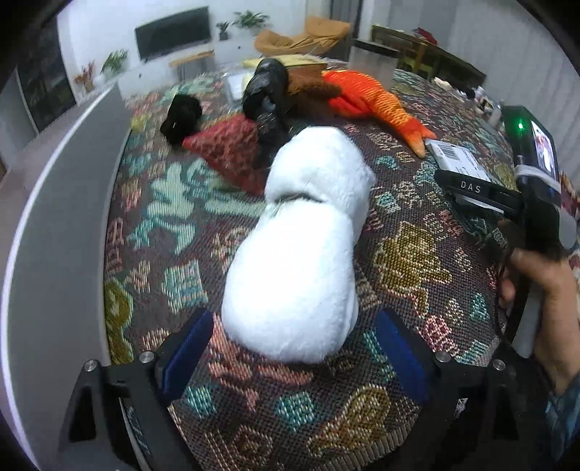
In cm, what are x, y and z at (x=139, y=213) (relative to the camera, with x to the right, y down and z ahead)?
(-15.2, -3.5, 18.1)

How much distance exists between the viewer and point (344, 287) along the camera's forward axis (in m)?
0.09

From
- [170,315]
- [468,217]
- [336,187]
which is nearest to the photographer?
[336,187]

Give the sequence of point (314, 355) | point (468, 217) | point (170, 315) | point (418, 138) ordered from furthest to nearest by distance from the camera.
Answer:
point (418, 138) → point (468, 217) → point (170, 315) → point (314, 355)

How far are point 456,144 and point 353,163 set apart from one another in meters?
0.33

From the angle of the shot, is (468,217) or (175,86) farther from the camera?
(175,86)

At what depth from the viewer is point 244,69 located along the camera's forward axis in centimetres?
42.2

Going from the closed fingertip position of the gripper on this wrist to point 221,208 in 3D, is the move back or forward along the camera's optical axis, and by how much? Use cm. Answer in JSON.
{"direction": "forward", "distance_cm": 5.5}

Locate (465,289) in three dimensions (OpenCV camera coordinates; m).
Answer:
(0.152, 0.036, 0.152)

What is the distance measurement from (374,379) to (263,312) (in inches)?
3.69

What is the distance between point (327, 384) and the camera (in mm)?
119

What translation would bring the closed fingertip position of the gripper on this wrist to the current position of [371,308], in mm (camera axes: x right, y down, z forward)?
(55, 7, 16)

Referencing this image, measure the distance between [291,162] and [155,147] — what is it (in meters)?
0.24

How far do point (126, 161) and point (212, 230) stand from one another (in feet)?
0.66

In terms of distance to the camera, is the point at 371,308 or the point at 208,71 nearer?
the point at 371,308

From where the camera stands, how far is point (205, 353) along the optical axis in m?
0.12

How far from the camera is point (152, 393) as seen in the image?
0.157 ft

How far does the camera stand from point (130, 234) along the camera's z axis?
0.17 meters

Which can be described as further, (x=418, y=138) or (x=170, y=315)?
(x=418, y=138)

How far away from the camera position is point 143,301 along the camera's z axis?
139 mm

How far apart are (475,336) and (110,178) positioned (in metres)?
0.41

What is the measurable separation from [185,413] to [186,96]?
1.215ft

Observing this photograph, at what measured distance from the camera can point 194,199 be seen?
19.1 cm

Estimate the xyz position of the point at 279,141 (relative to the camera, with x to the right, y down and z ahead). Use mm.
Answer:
(-12, -92, 174)

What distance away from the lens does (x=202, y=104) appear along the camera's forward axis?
0.31 meters

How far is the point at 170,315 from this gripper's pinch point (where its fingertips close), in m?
0.09

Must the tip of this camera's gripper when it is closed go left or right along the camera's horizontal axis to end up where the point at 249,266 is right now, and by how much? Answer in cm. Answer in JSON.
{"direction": "left", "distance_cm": 1.9}
